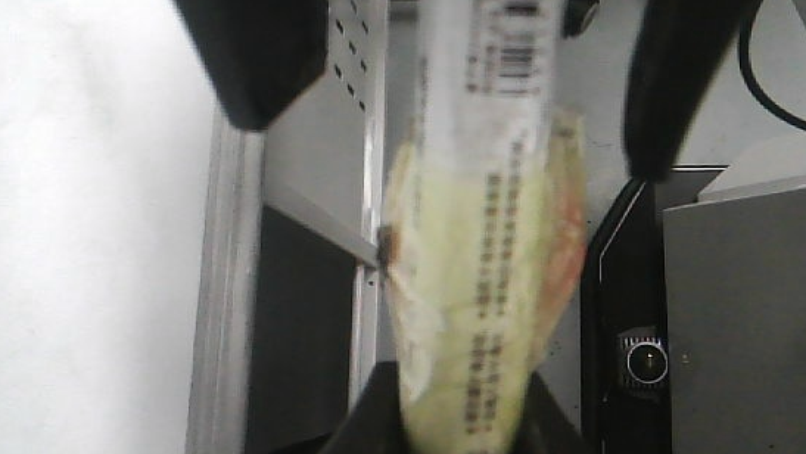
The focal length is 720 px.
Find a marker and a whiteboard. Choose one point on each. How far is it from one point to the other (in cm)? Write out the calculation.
Marker: pixel (486, 260), depth ≈ 8.4 cm
Whiteboard: pixel (75, 260), depth ≈ 23.0 cm
Difference across the image ≈ 12.3 cm
Depth difference = 23.0 − 8.4 = 14.6 cm
Total distance = √(difference across the image² + depth difference²) = √(12.3² + 14.6²) = 19.1 cm
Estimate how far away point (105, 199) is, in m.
0.239
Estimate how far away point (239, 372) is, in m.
0.259
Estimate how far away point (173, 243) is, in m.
0.253
